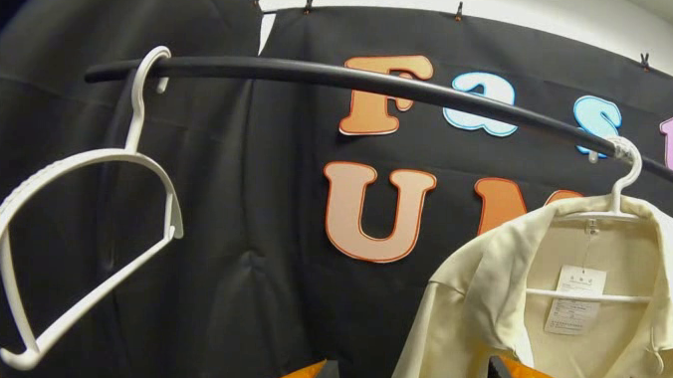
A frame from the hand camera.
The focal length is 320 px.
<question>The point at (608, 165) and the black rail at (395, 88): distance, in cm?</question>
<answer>roughly 92.1 cm</answer>
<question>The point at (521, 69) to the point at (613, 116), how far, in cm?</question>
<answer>roughly 37.3 cm</answer>
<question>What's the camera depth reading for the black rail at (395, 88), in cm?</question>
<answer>roughly 22.8 cm</answer>
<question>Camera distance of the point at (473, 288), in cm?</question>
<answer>roughly 30.1 cm</answer>
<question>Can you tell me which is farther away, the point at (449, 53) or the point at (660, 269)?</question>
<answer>the point at (449, 53)</answer>
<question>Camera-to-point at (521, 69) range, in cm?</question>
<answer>roughly 86.9 cm</answer>
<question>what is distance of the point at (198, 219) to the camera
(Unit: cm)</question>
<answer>roughly 83.4 cm</answer>
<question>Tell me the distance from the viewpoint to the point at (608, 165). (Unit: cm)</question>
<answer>roughly 71.7 cm</answer>
